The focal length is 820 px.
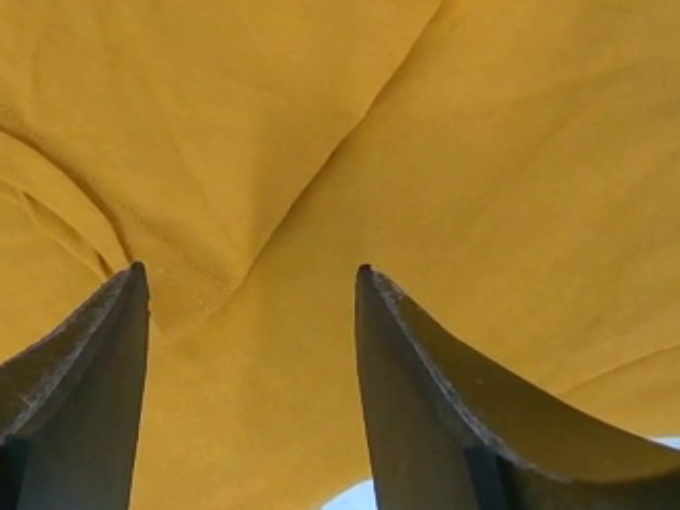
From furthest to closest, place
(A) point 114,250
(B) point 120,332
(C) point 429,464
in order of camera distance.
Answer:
1. (A) point 114,250
2. (B) point 120,332
3. (C) point 429,464

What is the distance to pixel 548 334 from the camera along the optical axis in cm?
22.1

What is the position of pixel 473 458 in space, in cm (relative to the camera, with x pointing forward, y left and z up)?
(7.5, -1.1, -1.7)

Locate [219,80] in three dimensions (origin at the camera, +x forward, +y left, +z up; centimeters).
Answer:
(21.7, 3.3, 4.7)

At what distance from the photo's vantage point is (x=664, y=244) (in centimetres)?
21.7

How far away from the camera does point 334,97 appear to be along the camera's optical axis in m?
0.218

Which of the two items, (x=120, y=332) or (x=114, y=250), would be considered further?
(x=114, y=250)

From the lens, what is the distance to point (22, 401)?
0.087 meters

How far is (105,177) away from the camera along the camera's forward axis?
0.711 ft

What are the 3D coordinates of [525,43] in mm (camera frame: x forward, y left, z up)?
(224, -50, 58)

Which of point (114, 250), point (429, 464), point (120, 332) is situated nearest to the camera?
point (429, 464)

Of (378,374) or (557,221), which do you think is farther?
(557,221)

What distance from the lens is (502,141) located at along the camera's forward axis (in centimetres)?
22.6

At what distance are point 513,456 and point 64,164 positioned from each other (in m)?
0.174

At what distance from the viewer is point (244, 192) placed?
0.217 meters

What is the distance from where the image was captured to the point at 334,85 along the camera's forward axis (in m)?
0.218

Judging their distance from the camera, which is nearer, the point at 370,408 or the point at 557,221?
the point at 370,408

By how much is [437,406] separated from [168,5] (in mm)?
161

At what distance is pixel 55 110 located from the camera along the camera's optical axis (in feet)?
0.708

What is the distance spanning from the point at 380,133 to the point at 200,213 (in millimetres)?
53

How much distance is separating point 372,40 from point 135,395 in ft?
0.412

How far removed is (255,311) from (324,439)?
0.038 metres
